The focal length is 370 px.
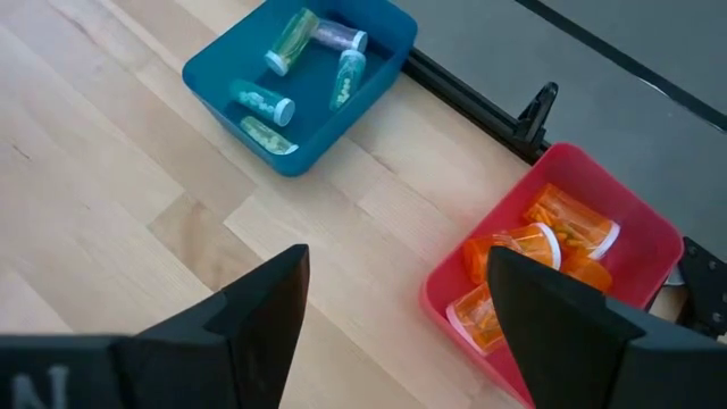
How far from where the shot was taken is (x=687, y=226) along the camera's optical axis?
976 mm

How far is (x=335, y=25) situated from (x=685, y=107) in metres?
1.29

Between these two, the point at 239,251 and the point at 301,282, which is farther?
the point at 239,251

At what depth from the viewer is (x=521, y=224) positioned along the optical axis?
0.33 m

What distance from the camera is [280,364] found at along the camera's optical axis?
0.09 m

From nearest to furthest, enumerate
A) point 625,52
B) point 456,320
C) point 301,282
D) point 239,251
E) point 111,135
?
point 301,282
point 456,320
point 239,251
point 111,135
point 625,52

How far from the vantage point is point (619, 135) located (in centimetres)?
107.3

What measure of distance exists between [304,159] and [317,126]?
60 mm

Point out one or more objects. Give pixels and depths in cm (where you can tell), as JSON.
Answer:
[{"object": "blue rectangular plastic bin", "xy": [353, 114]}, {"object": "pink rectangular plastic bin", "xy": [446, 298], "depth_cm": 31.7}]

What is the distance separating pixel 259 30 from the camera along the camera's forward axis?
1.154 feet

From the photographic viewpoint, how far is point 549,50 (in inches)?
46.57

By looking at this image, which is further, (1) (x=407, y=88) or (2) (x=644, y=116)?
(2) (x=644, y=116)

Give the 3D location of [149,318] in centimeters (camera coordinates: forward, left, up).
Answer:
(30.3, 17.7, -9.5)

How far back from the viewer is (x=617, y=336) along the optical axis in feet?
0.19

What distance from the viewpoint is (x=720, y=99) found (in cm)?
118.4

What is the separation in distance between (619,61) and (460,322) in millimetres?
1364

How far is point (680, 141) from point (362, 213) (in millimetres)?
1233

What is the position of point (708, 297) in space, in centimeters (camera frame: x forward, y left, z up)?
(31.8, -30.3, -8.1)
